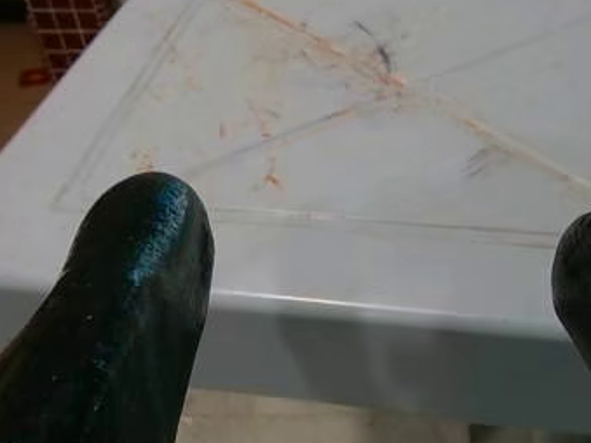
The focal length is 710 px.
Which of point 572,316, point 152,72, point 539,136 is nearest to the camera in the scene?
point 572,316

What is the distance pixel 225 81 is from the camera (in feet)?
0.85

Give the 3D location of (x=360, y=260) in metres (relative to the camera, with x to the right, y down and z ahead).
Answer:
(0.017, 0.011, 0.190)

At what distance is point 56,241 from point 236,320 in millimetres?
58

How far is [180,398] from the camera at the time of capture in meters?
0.09

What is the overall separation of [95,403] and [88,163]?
0.18 metres

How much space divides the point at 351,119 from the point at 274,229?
5.7cm

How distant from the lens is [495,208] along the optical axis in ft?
0.66

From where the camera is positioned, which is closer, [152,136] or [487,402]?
[487,402]

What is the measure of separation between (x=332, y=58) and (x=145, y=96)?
70 millimetres

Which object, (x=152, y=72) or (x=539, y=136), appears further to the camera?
(x=152, y=72)

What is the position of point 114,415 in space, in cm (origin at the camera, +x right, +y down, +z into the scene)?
(-1.7, 1.8, 6.7)

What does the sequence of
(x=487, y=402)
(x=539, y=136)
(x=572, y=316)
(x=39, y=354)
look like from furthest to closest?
1. (x=539, y=136)
2. (x=487, y=402)
3. (x=572, y=316)
4. (x=39, y=354)

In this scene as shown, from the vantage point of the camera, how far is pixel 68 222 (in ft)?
0.69

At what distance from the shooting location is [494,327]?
0.17 m

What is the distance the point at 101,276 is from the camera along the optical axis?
0.253 ft

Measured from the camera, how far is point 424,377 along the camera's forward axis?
0.19 meters

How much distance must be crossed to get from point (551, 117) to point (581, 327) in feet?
0.49

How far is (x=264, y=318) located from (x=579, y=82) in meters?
0.14

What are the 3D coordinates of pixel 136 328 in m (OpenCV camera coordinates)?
(-0.016, 0.011, 0.073)

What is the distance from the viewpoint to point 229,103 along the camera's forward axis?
250 mm

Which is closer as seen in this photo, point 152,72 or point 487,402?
point 487,402

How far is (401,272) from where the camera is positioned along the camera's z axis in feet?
0.61
